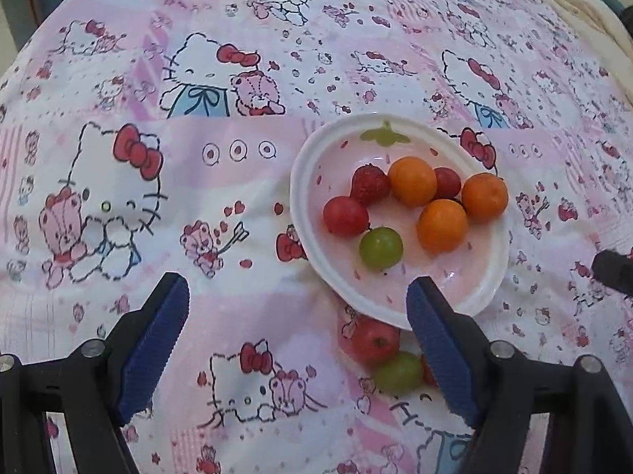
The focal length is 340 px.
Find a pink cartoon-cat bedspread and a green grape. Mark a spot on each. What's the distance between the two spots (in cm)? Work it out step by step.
Pink cartoon-cat bedspread: at (135, 145), depth: about 23.4 cm
Green grape: at (378, 245), depth: about 23.6 cm
Difference in the image plane: about 19.3 cm
Depth difference = 23.6 - 23.4 = 0.2 cm
Total distance = sqrt(difference in the image plane^2 + depth difference^2) = sqrt(19.3^2 + 0.2^2) = 19.3 cm
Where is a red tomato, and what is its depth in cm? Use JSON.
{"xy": [376, 340], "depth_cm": 19.0}
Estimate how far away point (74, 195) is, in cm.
21.0
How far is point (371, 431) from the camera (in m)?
0.174
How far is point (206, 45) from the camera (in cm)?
32.7
